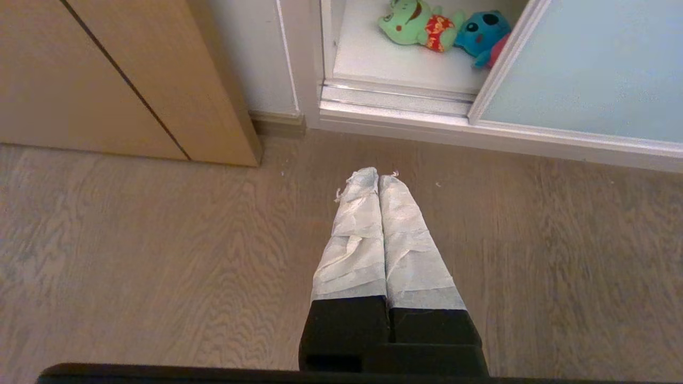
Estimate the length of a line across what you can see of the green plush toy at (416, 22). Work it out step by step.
Real span ≈ 18.0 cm
Edge pixels: (384, 16), (457, 31)
Span in pixels = sqrt((457 - 384)^2 + (31 - 16)^2) = 75 px
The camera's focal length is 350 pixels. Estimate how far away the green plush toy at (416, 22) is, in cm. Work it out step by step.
Depth = focal length * real span / span in pixels = 350 * 18.0 / 75 = 84.0 cm
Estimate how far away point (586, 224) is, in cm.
78.9
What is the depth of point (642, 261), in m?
0.76
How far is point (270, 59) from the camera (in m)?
0.66
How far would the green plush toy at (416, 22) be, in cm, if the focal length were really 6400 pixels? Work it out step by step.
Depth = focal length * real span / span in pixels = 6400 * 18.0 / 75 = 1536.0 cm
